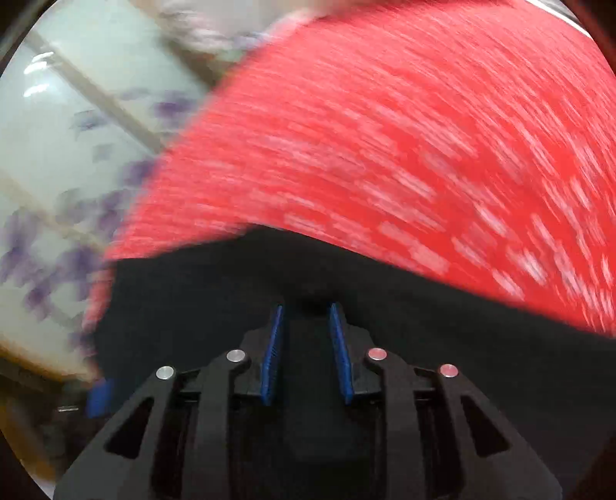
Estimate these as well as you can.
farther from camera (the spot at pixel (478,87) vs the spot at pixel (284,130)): spot at pixel (284,130)
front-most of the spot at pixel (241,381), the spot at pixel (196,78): spot at pixel (241,381)
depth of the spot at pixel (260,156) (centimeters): 27
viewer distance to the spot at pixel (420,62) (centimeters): 21
